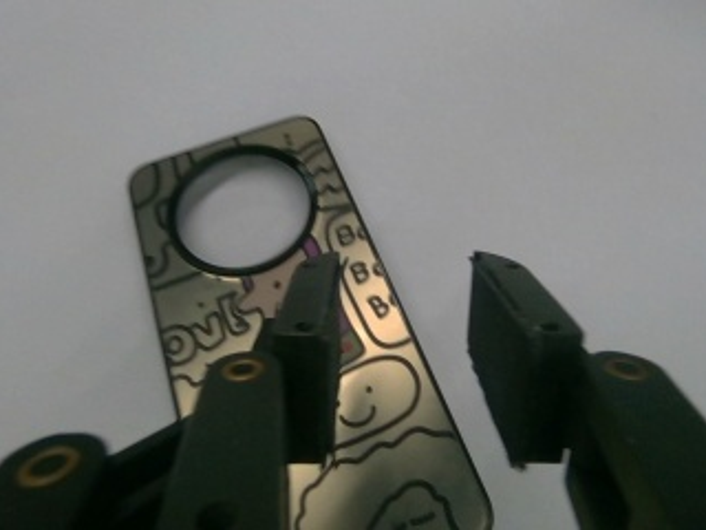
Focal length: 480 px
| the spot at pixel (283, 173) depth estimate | 0.196 m. |
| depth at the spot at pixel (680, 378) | 0.156 m. |
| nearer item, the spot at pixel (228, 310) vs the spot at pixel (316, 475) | The spot at pixel (316, 475). |
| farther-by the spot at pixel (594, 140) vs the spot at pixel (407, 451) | 0.056 m. |
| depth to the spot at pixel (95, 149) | 0.205 m. |
